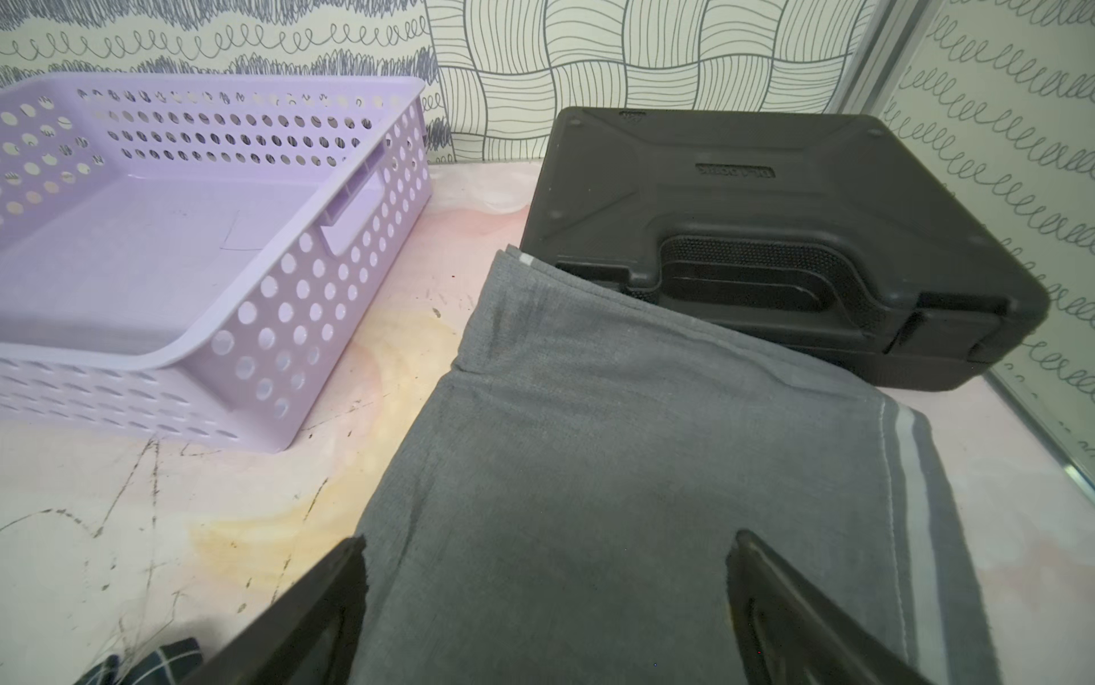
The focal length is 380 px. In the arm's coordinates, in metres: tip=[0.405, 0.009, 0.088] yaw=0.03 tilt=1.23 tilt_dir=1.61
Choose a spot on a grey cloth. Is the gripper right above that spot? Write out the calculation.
Grey cloth: pixel (592, 444)
Where the gripper would land: (547, 615)
Gap right in the picture ≈ 0.022 m
Gap up in the picture ≈ 0.066 m
Picture right, in the arm's axes = (cos(yaw), sin(yaw)) = (cos(0.03), sin(0.03)) = (1.000, 0.030)
Picture up, in the arm's axes = (-sin(yaw), cos(yaw)) = (-0.030, 1.000)
Move = gap right × picture right + gap up × picture up = 0.022 × (1.000, 0.030) + 0.066 × (-0.030, 1.000) = (0.020, 0.067) m
Target = tip + move = (0.405, 0.009) + (0.020, 0.067) = (0.425, 0.076) m
Length of the move = √(0.020² + 0.067²) = 0.070 m
Lined up (within 0.02 m)? 0.070 ≥ 0.02, so no
